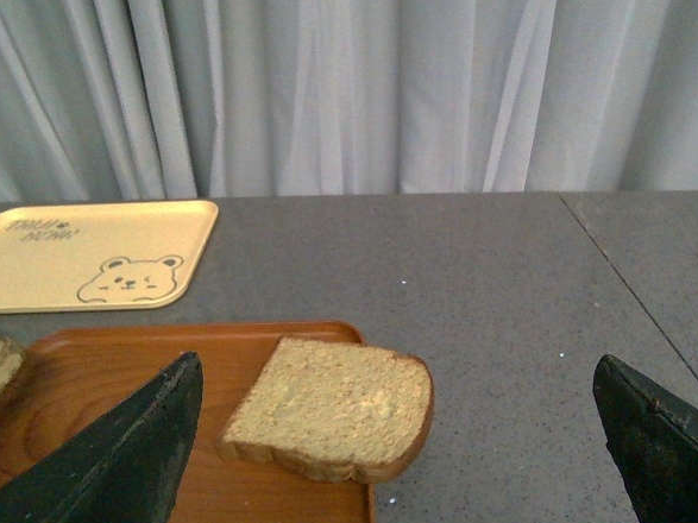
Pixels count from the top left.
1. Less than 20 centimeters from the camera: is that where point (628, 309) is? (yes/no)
no
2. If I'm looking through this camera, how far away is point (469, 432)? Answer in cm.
35.7 centimeters, roughly.
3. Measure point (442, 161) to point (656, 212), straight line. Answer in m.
Just about 0.305 meters.
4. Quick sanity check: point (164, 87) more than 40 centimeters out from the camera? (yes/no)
yes
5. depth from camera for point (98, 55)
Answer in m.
It's 0.591 meters away.
